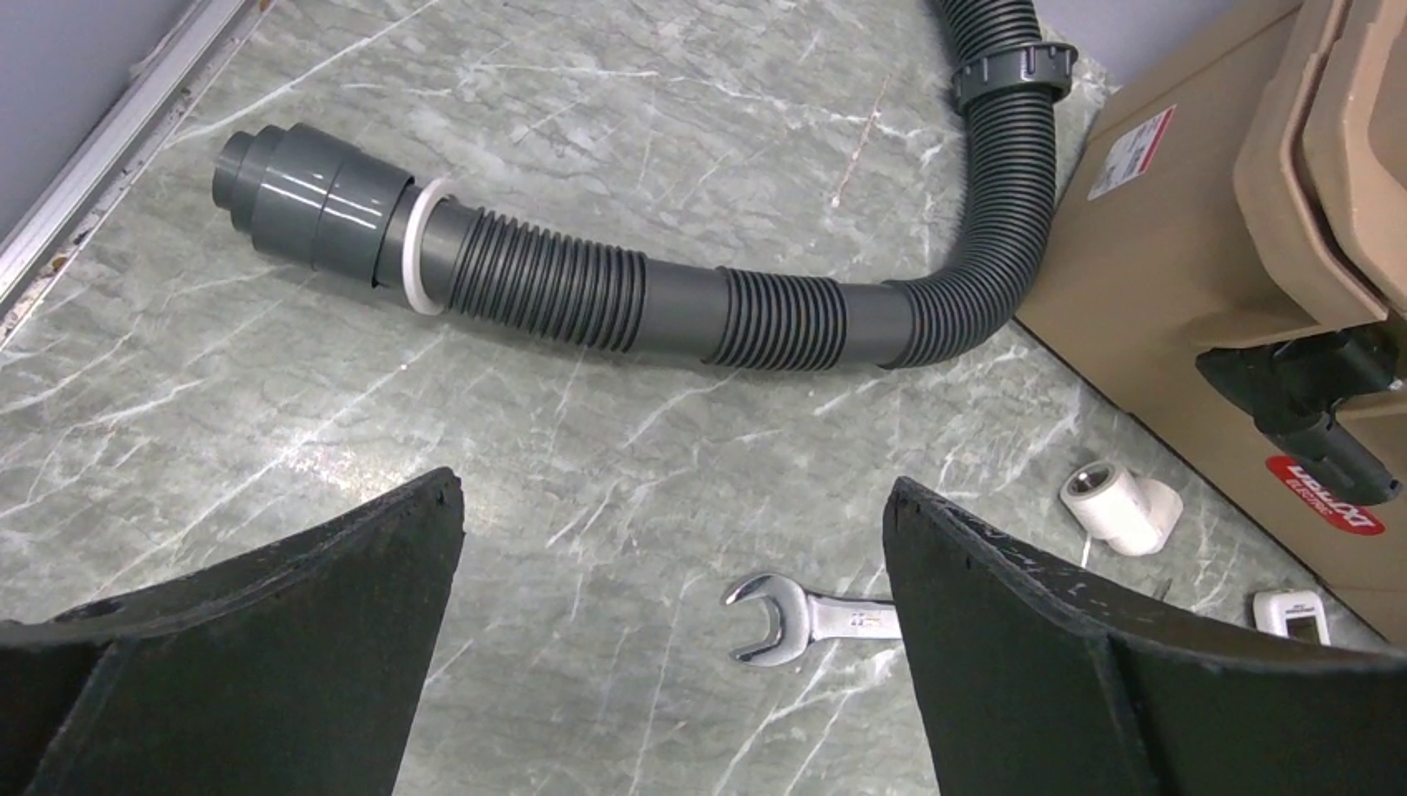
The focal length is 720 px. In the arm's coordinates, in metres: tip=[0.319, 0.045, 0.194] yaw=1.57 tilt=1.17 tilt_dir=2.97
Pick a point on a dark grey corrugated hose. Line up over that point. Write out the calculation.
Dark grey corrugated hose: pixel (747, 305)
Going straight down, the gripper lands at: (539, 535)
Gap right in the image ≈ 0.078 m
Gap up in the image ≈ 0.101 m
Image right, in the arm's axes = (cos(yaw), sin(yaw)) = (cos(1.57), sin(1.57)) = (0.001, 1.000)
Image up, in the arm's axes = (-sin(yaw), cos(yaw)) = (-1.000, 0.001)
Move = gap right × image right + gap up × image up = 0.078 × (0.001, 1.000) + 0.101 × (-1.000, 0.001) = (-0.101, 0.078) m
Goal = tip + move = (0.319, 0.045) + (-0.101, 0.078) = (0.218, 0.123) m
Length of the move = √((-0.101)² + 0.078²) = 0.128 m
Lined up to begin with (within 0.02 m)? 0.128 ≥ 0.02, so no
